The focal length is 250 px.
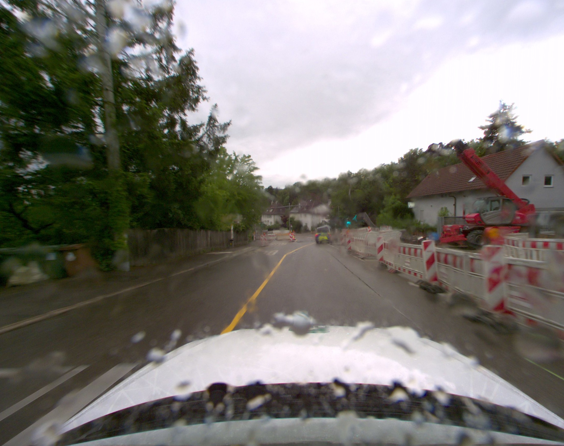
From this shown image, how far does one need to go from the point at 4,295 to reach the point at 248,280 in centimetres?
593

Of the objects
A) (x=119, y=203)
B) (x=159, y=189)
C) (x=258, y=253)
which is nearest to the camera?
(x=119, y=203)

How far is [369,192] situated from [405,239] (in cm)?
2967

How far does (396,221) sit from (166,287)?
28.8 metres

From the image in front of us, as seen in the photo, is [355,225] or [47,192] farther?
[355,225]

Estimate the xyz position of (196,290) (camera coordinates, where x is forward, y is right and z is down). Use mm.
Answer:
(6936, -2268, 1824)

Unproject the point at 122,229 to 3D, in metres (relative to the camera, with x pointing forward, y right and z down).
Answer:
(9.71, -5.77, 0.24)

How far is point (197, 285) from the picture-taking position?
769 centimetres

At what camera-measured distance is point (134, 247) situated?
11.1 metres

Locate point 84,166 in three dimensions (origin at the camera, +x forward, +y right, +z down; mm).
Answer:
(10269, -7385, -2074)

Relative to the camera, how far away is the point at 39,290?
714cm

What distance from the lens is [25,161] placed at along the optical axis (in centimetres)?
936

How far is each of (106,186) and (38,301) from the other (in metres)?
5.45

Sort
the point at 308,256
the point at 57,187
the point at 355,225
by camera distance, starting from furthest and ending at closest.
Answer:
the point at 355,225
the point at 308,256
the point at 57,187

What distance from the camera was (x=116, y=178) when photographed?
890cm

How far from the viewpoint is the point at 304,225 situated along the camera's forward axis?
75098 millimetres

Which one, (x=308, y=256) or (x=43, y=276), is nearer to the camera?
(x=43, y=276)

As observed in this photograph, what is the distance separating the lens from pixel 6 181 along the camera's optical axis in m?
8.70

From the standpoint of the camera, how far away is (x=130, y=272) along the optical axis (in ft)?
32.0

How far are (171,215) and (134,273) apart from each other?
10.1 ft

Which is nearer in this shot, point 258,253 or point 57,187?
point 57,187

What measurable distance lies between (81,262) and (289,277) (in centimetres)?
678

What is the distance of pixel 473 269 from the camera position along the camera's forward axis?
409 centimetres
